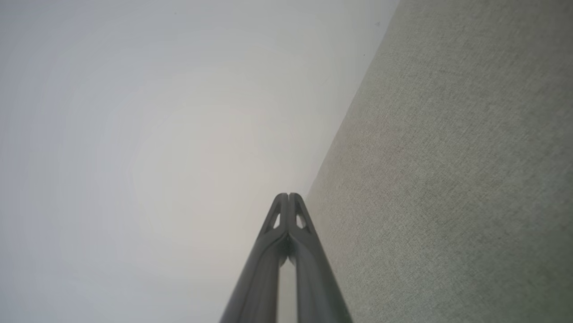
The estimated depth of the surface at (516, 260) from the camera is 113 mm.
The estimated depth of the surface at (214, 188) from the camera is 708 mm.
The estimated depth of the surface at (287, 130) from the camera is 622 mm.
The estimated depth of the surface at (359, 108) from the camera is 343 mm.
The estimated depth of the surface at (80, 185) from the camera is 677 mm.
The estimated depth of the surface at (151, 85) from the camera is 549 mm.
